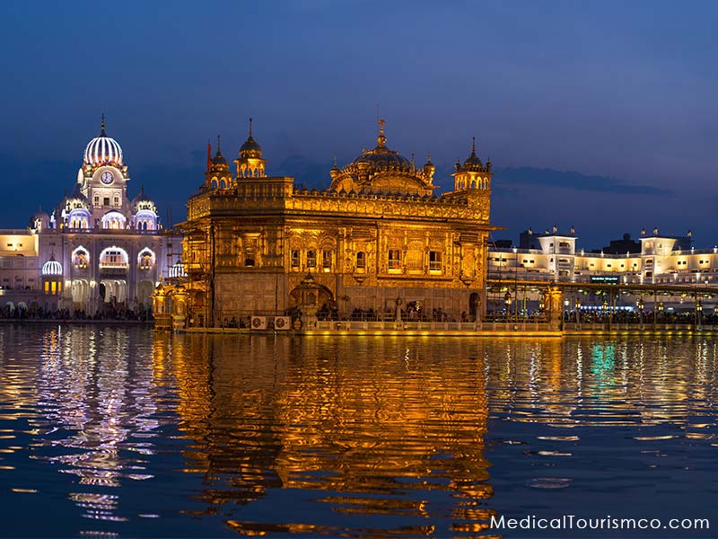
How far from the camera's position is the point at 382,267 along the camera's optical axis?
64500 mm

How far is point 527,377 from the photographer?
2516 centimetres

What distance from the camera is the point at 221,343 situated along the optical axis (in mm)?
43500

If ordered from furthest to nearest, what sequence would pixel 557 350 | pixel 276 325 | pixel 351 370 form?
pixel 276 325, pixel 557 350, pixel 351 370

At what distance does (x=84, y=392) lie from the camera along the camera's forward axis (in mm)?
19500

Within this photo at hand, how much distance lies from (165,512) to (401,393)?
10.9 metres

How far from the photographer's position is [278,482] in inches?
409

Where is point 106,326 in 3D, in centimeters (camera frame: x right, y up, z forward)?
(-1848, -417, 7238)

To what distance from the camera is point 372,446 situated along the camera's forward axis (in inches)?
505

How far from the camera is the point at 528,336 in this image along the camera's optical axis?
60.4 meters

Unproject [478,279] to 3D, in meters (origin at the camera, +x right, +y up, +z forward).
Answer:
(8.22, -0.71, 67.88)

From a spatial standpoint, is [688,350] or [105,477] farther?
[688,350]

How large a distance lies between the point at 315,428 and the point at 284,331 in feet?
135

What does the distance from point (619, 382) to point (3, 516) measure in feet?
58.2

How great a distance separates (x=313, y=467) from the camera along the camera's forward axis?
1127cm

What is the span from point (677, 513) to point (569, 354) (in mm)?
30185

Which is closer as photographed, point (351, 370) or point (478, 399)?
point (478, 399)

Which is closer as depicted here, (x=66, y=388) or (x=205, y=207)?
(x=66, y=388)

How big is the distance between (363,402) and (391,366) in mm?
10650

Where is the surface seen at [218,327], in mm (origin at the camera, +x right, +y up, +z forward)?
(-8329, -3433, 58656)

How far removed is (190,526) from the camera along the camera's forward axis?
8609 millimetres

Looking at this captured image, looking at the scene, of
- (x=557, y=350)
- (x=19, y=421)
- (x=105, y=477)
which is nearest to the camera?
(x=105, y=477)

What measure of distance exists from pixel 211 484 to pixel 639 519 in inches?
169
